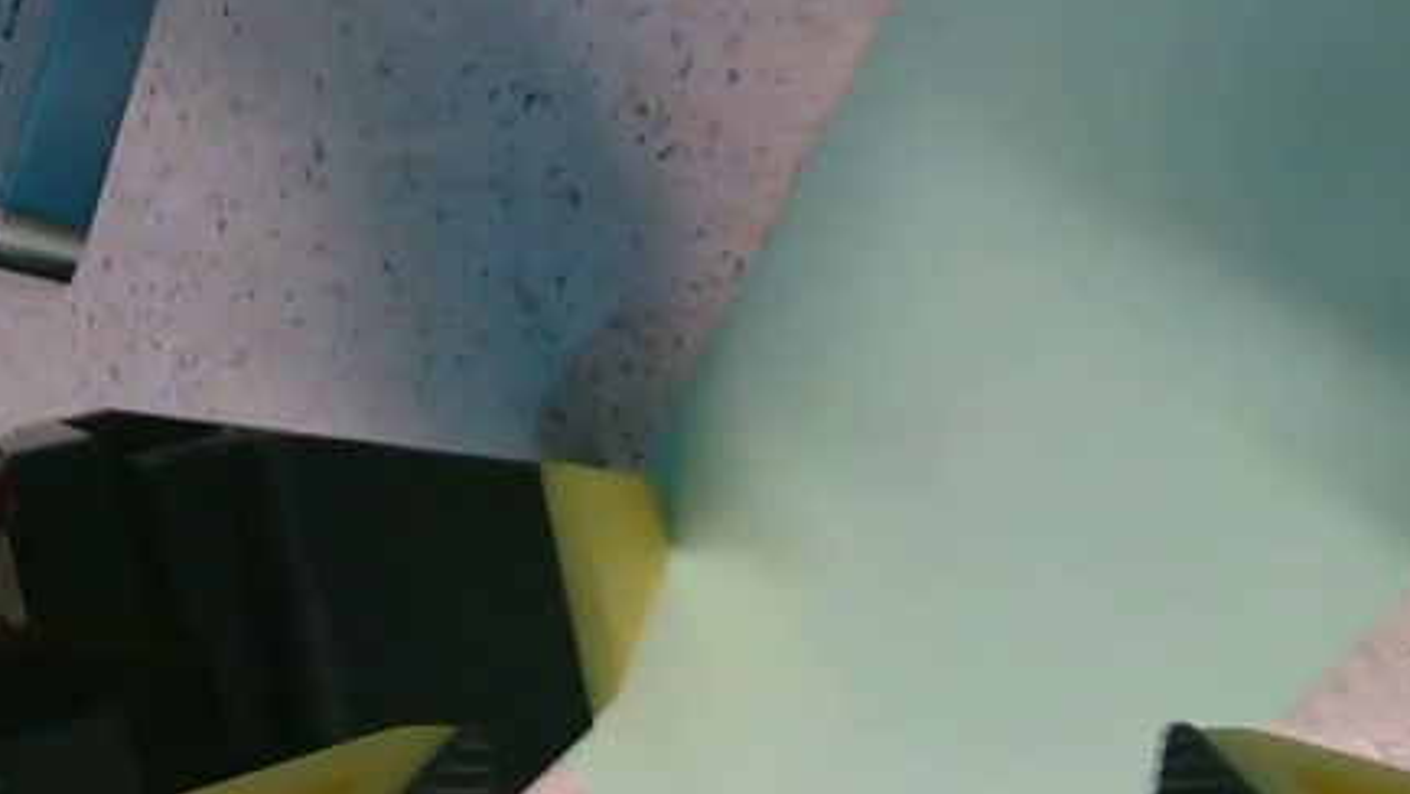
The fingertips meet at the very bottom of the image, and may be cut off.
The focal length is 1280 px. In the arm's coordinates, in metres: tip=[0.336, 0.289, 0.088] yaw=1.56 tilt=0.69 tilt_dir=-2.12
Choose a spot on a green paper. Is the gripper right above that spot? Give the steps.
Green paper: pixel (1310, 105)
Where the gripper would land: (1197, 523)
Error right in the picture ≈ 0.011 m
Error up in the picture ≈ 0.051 m
Picture right, in the arm's axes = (cos(yaw), sin(yaw)) = (cos(1.56), sin(1.56)) = (0.011, 1.000)
Picture up, in the arm's axes = (-sin(yaw), cos(yaw)) = (-1.000, 0.011)
Move = error right × picture right + error up × picture up = 0.011 × (0.011, 1.000) + 0.051 × (-1.000, 0.011) = (-0.051, 0.012) m
Target = tip + move = (0.336, 0.289) + (-0.051, 0.012) = (0.285, 0.301) m
Distance to move = √((-0.051)² + 0.012²) = 0.052 m
Lined up (within 0.02 m)? 0.052 ≥ 0.02, so no
